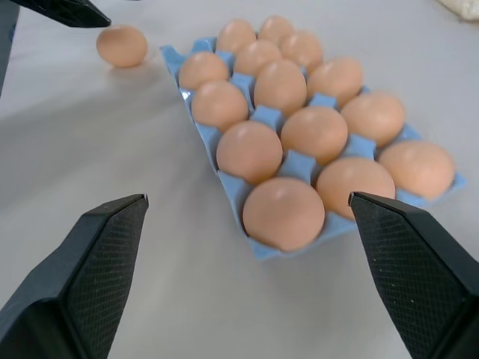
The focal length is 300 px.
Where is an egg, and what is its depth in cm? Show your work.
Position in the image: (283, 209)
Endpoints: (246, 198), (322, 227)
Span in pixels = sqrt((322 - 246)^2 + (227 - 198)^2) = 81 px
True span ≈ 4.4 cm
Distance from the camera = focal length * true span / span in pixels = 300 * 4.4 / 81 = 16.3 cm
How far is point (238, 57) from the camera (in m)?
0.257
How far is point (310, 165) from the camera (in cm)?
18.8
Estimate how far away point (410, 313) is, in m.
0.069
